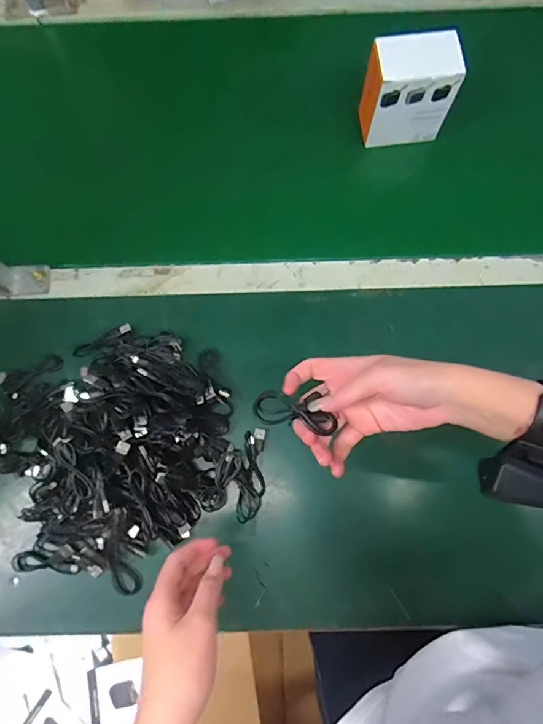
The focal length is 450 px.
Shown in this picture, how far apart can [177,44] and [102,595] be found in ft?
2.504

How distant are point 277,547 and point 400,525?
0.145 m

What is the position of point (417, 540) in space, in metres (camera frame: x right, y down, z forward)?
(0.169, 0.206, 0.519)

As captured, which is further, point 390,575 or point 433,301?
point 433,301

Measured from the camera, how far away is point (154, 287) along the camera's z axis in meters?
0.583

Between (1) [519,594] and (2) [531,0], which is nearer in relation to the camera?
(1) [519,594]

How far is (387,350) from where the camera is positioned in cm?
56.5

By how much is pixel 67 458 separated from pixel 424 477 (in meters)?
0.404

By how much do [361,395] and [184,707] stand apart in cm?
23.0

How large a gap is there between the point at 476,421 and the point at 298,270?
31.6 cm

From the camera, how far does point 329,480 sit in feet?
1.753

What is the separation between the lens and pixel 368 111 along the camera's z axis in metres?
0.582

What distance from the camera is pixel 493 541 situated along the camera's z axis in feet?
1.679

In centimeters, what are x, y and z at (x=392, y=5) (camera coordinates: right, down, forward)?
(18.2, -53.7, 67.6)

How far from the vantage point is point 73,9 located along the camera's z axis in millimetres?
668

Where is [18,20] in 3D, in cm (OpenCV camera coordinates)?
(-37.5, -50.6, 66.6)

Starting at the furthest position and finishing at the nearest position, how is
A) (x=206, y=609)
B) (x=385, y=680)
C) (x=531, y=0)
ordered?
(x=531, y=0) → (x=385, y=680) → (x=206, y=609)

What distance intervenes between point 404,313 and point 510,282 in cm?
14.4

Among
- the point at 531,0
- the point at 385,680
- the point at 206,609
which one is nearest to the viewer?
the point at 206,609

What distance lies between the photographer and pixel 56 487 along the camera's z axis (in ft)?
1.675

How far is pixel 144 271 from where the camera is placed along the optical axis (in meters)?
0.585

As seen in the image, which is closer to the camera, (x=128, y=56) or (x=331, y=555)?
(x=331, y=555)

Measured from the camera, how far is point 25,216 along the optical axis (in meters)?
0.626
